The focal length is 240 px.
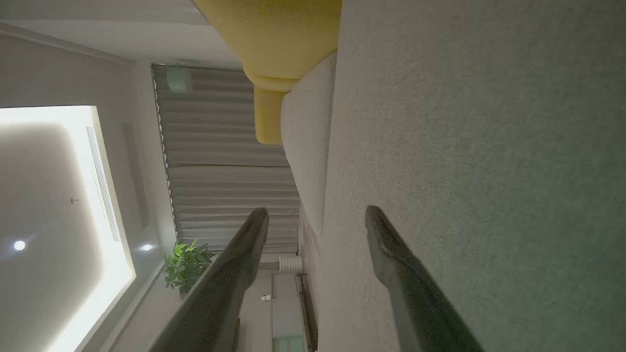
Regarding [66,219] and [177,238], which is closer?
[66,219]

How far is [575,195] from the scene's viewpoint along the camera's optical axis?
0.087 meters

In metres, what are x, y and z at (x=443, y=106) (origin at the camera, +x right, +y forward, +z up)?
(0.078, 0.144, 0.054)

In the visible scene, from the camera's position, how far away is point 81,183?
2.491 meters

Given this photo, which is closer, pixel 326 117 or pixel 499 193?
pixel 499 193

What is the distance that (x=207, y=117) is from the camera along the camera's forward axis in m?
3.486

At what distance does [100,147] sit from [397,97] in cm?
341.5

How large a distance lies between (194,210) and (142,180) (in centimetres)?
85.3

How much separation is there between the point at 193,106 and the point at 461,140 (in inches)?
155.04

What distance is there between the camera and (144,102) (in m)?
3.248

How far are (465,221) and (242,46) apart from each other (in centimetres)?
87.1

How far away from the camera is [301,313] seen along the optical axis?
2739mm

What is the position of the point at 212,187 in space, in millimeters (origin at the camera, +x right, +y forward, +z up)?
(-1615, 3835, 123)

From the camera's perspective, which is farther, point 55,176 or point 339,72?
point 55,176

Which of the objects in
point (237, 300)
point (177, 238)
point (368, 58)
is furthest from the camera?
point (177, 238)

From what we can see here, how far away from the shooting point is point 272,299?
114.32 inches

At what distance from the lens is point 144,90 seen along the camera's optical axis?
320.5 centimetres

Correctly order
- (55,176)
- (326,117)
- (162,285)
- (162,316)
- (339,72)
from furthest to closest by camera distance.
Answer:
1. (162,285)
2. (162,316)
3. (55,176)
4. (326,117)
5. (339,72)

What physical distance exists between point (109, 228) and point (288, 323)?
242.2 cm

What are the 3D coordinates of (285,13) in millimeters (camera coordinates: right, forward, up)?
(-59, 498, 382)

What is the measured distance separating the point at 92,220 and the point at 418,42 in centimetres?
362.5

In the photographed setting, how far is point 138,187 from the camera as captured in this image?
3.402m

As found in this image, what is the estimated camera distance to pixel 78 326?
7.616ft
